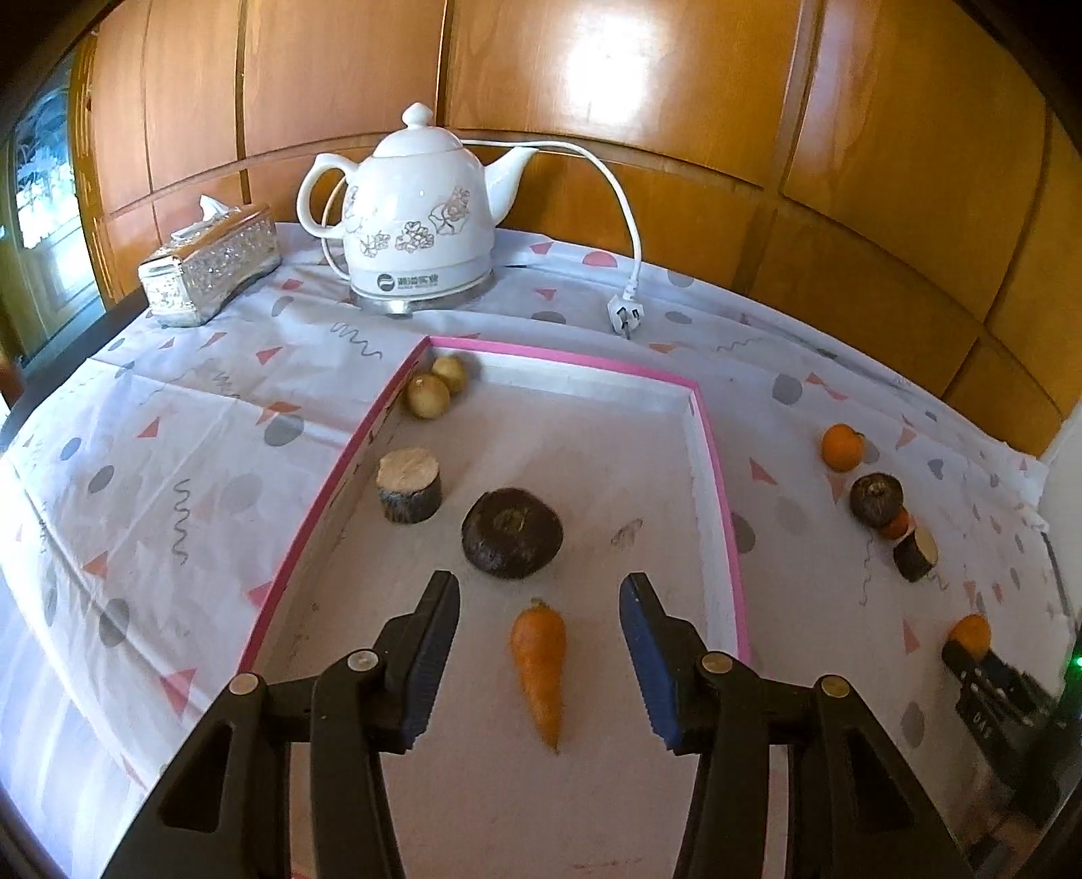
[INFO] depth reading for the dark round fruit seen at column 512, row 535: 172 millimeters
[INFO] further back: the pink-edged tray or the carrot: The pink-edged tray
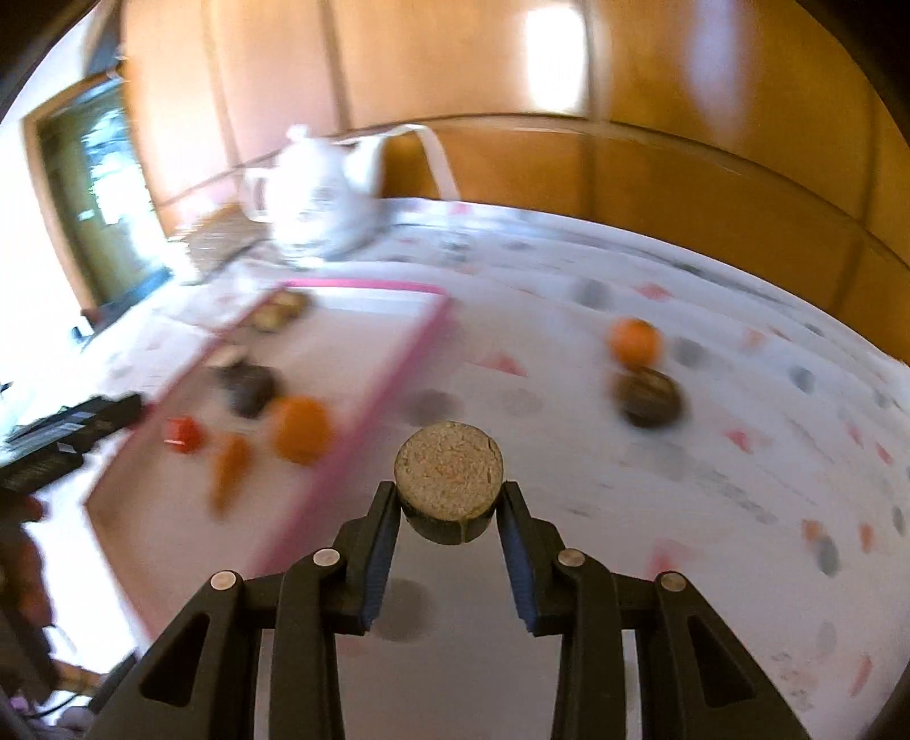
[INFO] depth reading for the tomato seen at column 185, row 435: 195 millimeters
